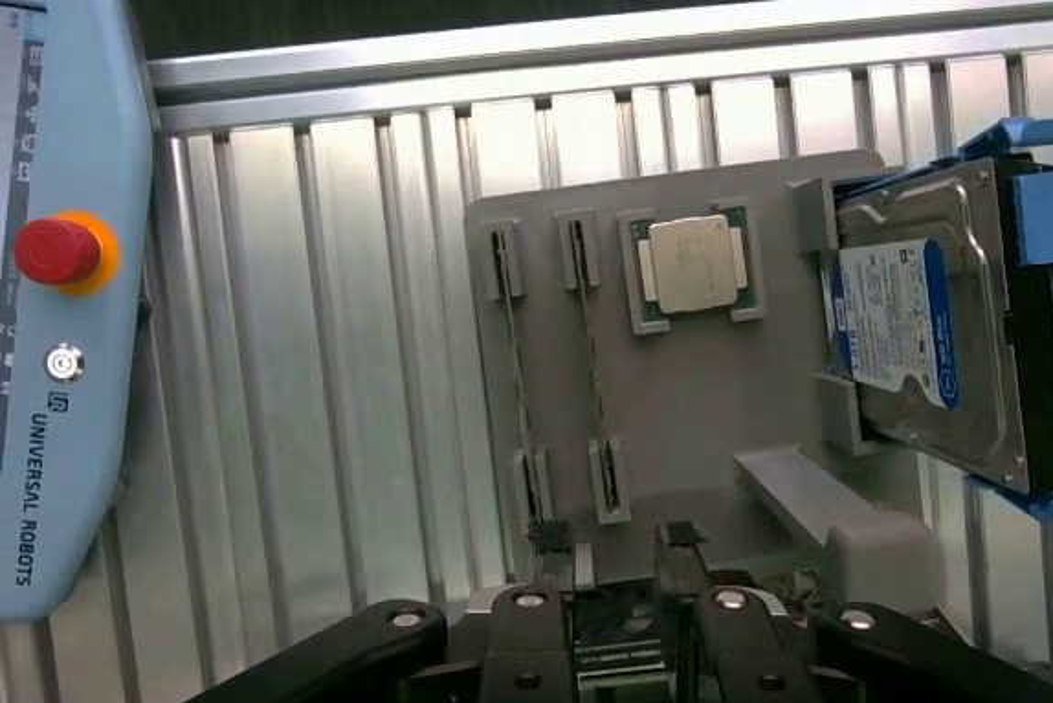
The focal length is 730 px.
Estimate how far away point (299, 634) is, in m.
0.363
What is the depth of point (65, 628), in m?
0.360
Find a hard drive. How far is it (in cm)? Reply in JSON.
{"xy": [951, 312], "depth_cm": 23.7}
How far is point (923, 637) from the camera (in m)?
0.098
